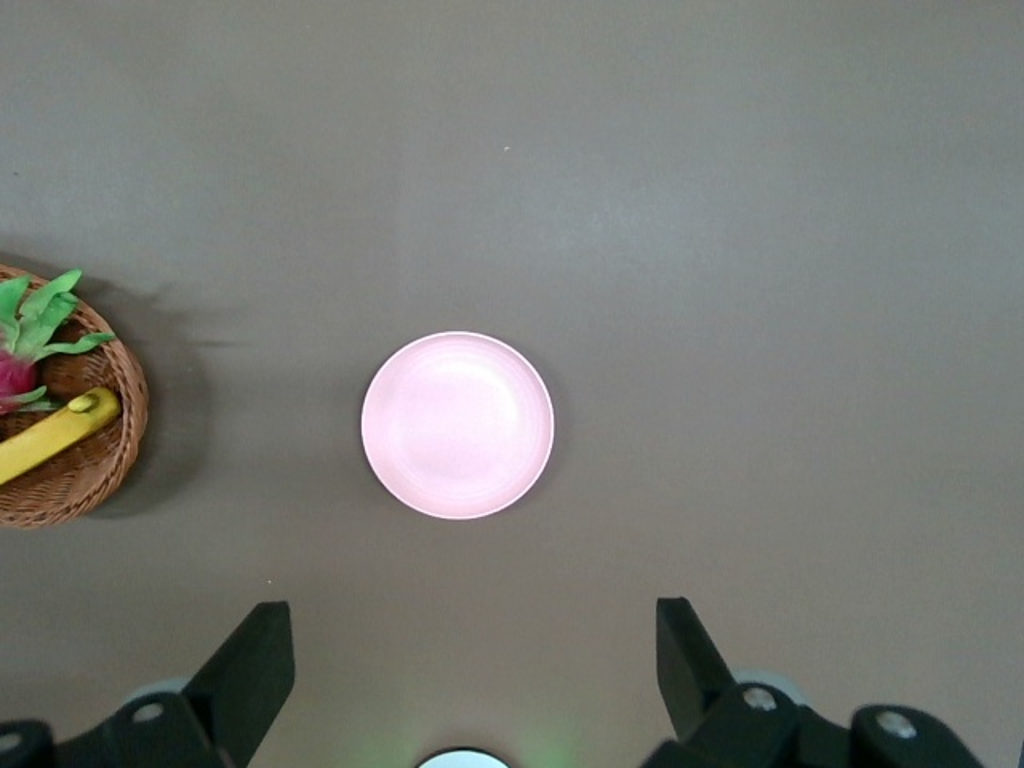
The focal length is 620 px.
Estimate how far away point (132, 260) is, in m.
0.622
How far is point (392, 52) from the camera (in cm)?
60.0
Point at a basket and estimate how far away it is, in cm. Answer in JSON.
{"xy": [58, 492], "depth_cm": 62.0}
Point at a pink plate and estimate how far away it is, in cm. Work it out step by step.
Pixel: (456, 408)
Endpoints: (362, 425), (552, 425)
Apparent size = 552 − 362 = 190 px
True size ≈ 19.6 cm
Depth = focal length × true size / apparent size = 620 × 19.6 / 190 = 64.0 cm
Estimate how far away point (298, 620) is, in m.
0.684
